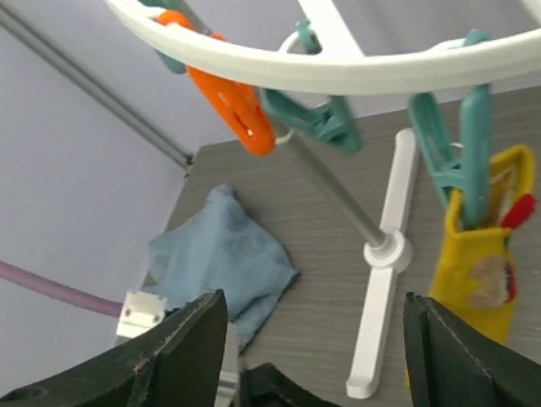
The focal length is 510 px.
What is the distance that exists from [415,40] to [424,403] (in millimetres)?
608

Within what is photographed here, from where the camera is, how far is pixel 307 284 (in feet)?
2.301

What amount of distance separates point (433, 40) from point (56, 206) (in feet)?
2.196

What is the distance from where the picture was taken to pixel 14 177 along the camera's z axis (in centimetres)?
86.6

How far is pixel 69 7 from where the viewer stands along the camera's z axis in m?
0.825

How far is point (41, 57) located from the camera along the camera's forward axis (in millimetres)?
909

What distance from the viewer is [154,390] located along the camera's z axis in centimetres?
8.9

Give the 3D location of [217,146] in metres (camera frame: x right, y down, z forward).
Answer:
(-0.102, -0.110, 1.025)

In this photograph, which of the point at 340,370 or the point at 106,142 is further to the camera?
the point at 106,142

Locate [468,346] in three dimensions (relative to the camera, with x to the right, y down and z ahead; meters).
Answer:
(0.039, 0.028, 0.094)

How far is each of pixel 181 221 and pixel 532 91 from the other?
24.80 inches

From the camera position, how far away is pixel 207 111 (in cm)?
95.1

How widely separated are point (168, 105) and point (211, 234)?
1.058ft

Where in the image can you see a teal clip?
(462, 168)

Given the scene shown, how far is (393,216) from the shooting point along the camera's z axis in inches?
25.49

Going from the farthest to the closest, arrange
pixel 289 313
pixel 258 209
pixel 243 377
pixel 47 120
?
pixel 47 120 → pixel 258 209 → pixel 289 313 → pixel 243 377

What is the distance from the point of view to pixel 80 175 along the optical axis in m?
0.950

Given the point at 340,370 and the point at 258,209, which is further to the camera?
the point at 258,209
